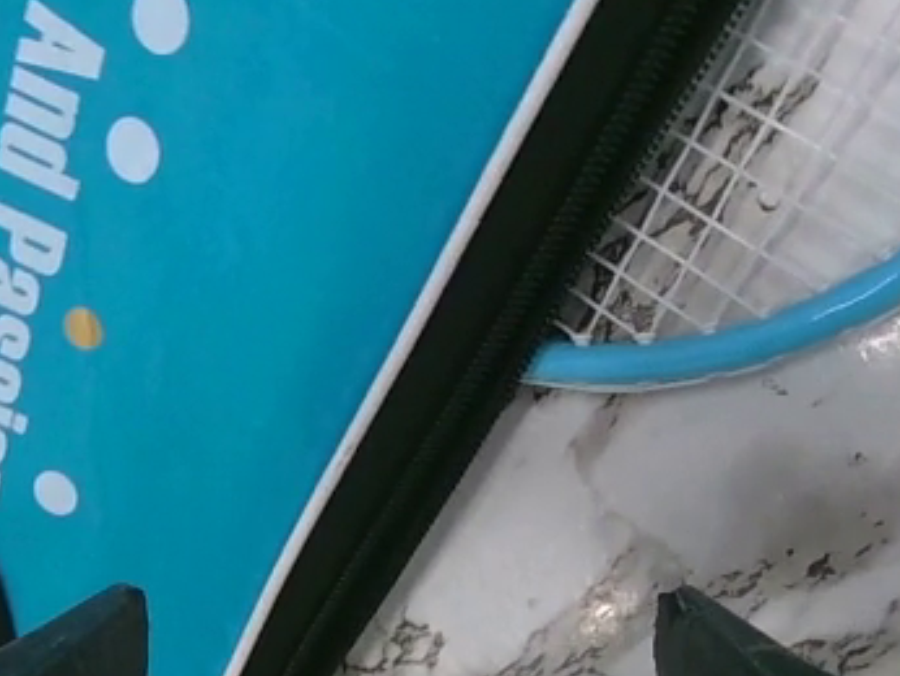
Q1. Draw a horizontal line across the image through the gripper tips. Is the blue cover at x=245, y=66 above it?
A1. yes

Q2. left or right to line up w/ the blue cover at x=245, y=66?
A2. left

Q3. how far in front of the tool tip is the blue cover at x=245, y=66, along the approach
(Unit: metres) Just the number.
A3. 0.085

